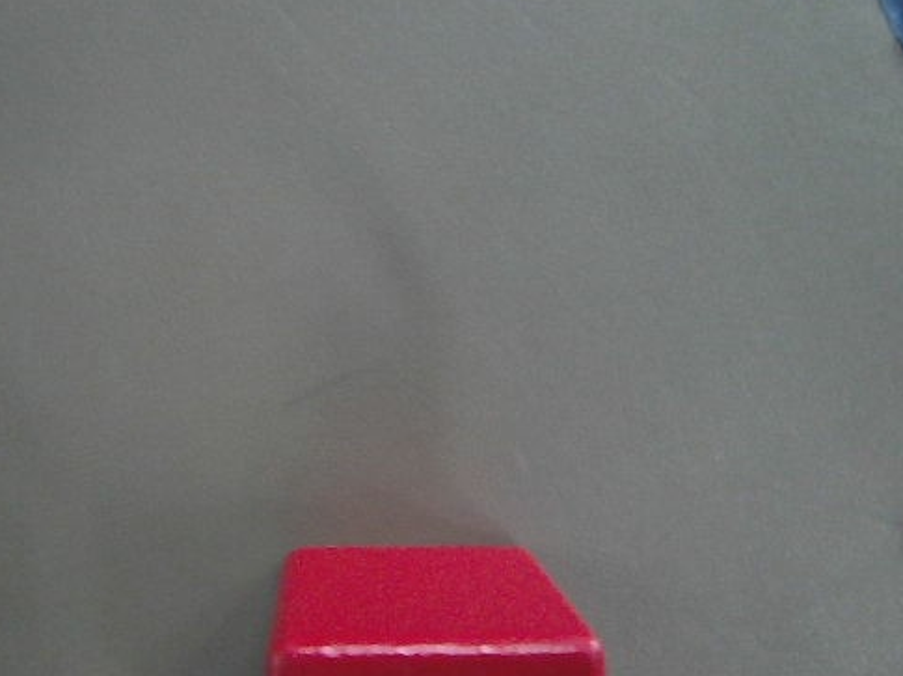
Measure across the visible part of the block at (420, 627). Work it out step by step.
Real size ≈ 4.9 cm
Edge pixels: (276, 627), (589, 627)
Apparent size = 589 − 276 = 313 px
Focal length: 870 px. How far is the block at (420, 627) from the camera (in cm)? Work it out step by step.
Depth = focal length × real size ÷ apparent size = 870 × 4.9 ÷ 313 = 13.6 cm
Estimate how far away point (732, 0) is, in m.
0.181
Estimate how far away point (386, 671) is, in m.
0.126
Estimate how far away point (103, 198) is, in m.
0.179
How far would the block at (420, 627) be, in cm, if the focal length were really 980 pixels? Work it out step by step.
Depth = focal length × real size ÷ apparent size = 980 × 4.9 ÷ 313 = 15.3 cm
